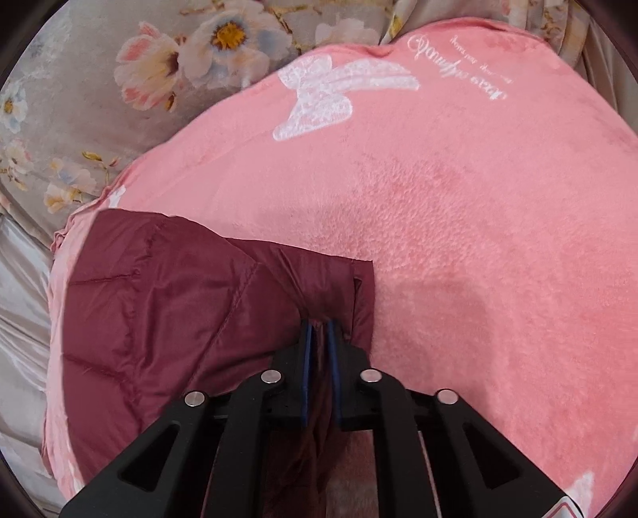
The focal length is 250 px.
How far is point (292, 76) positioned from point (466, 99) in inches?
12.49

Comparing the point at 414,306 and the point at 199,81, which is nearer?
the point at 414,306

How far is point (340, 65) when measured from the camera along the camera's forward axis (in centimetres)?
32.6

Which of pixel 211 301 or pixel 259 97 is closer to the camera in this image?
pixel 211 301

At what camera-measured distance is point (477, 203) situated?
0.144m

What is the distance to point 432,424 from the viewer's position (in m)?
0.061

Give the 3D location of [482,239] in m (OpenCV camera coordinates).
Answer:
(0.102, -0.018, 0.132)

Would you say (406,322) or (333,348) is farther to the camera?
(406,322)

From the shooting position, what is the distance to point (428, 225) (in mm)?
151

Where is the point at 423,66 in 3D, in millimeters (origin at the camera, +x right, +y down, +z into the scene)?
(174, -340, 286)

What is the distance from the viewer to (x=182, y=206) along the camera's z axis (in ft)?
0.981

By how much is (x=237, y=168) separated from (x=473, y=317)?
290 mm

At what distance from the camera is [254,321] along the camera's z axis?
11.0 cm

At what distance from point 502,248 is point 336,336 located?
116 millimetres

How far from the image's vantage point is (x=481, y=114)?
180 millimetres

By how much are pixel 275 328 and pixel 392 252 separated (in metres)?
0.086

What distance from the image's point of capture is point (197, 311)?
11.1 centimetres

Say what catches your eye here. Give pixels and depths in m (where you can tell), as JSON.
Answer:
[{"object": "pink fleece blanket", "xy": [458, 222], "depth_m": 0.143}, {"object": "grey floral bedsheet", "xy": [80, 119]}]
